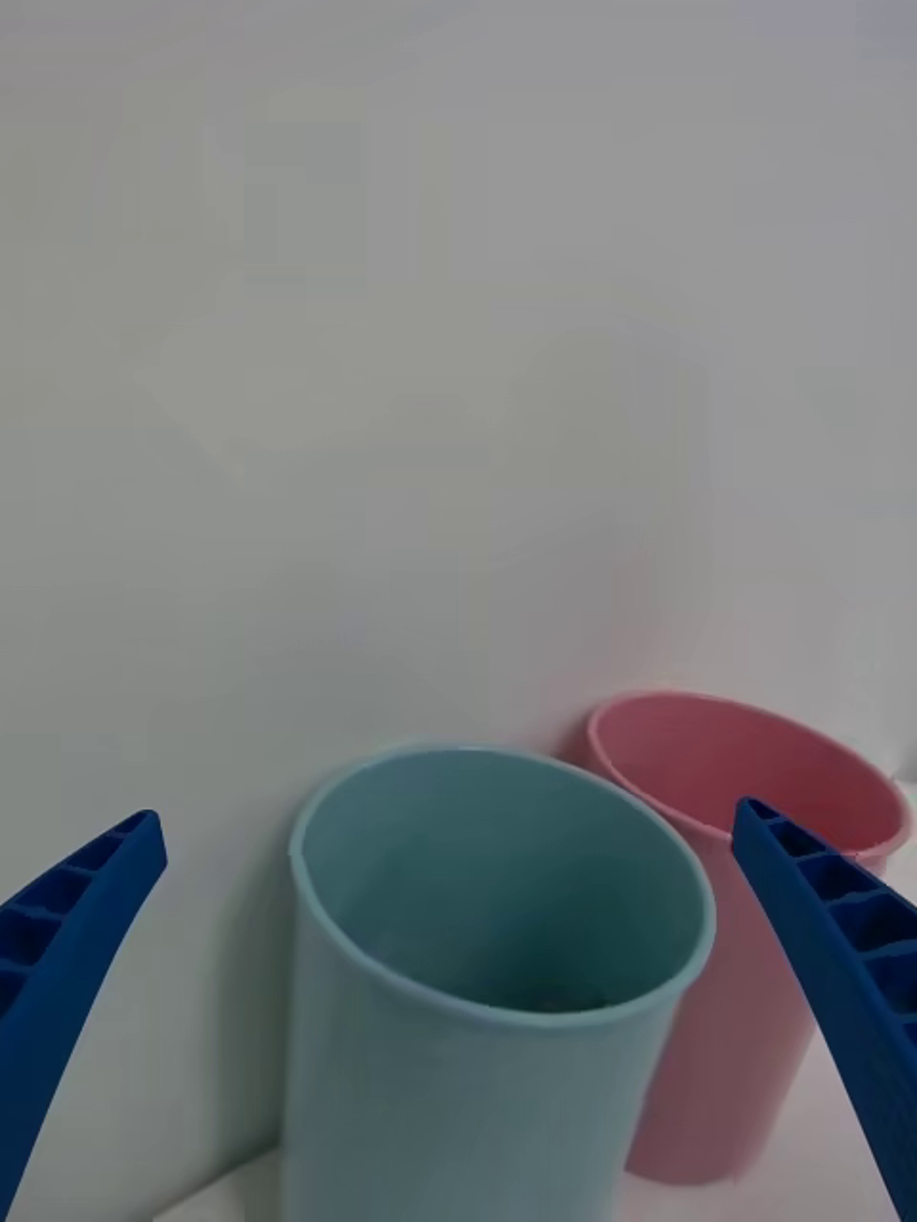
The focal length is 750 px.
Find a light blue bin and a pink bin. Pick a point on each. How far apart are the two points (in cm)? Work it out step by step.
Light blue bin: pixel (476, 1108), depth ≈ 24.0 cm
Pink bin: pixel (726, 753), depth ≈ 47.5 cm
Difference across the image ≈ 18.0 cm
Depth difference = 47.5 - 24.0 = 23.5 cm
Total distance = √(difference across the image² + depth difference²) = √(18.0² + 23.5²) = 29.6 cm
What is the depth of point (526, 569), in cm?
36.9
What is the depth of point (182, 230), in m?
0.229
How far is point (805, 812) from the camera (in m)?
0.444
